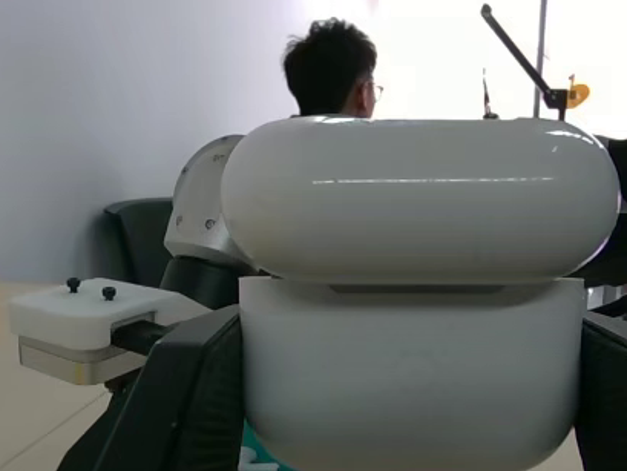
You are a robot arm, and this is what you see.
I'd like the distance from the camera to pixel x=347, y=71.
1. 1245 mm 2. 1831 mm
1
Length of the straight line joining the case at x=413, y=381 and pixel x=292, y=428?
19 mm
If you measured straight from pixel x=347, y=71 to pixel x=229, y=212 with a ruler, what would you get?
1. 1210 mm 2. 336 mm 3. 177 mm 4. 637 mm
1
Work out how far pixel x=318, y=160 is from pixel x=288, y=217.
8 mm
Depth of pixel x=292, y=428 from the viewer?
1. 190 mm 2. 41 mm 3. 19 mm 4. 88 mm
4
